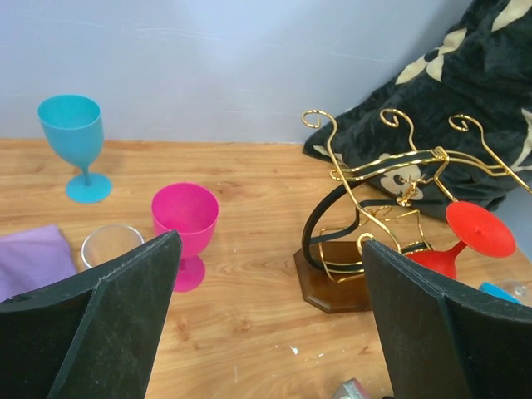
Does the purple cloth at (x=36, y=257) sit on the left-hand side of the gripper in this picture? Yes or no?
Yes
